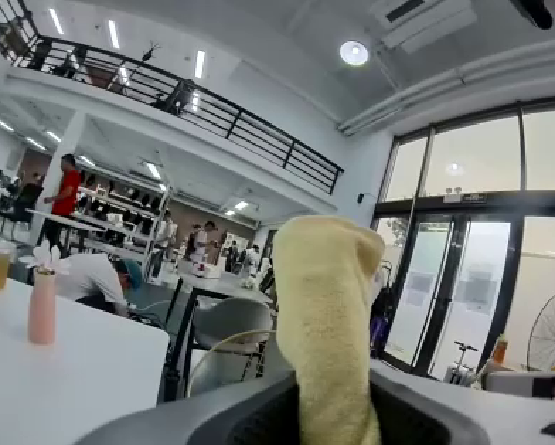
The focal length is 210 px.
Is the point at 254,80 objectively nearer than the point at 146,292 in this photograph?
No

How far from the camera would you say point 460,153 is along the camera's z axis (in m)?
2.775

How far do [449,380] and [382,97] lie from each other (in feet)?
18.755

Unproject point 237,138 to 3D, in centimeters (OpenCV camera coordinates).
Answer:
(-81.2, -164.3, 427.3)

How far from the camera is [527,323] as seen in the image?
1082 mm

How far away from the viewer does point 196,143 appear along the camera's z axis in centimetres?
374.9

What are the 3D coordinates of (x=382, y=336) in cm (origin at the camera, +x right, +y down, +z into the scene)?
(155.1, 171.2, 263.6)

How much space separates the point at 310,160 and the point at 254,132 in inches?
54.50

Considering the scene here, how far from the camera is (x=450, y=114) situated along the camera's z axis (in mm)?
3128

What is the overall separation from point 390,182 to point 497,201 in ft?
7.436

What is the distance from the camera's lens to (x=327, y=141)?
5199 mm

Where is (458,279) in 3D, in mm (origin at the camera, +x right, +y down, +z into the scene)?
(2331, 670, 2069)

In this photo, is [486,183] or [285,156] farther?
[285,156]

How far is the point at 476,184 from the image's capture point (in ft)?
7.647

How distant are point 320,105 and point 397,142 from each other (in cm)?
202.4

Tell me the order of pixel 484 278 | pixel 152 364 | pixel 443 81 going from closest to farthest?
pixel 152 364 → pixel 484 278 → pixel 443 81

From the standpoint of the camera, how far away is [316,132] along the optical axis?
5.087 meters

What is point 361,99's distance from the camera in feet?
16.294

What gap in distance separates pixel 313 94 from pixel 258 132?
1.775 m

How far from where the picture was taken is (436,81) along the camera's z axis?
9.393 ft

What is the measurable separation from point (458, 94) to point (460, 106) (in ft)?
0.798

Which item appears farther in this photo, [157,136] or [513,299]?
[157,136]

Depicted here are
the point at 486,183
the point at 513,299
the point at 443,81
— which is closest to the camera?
the point at 513,299
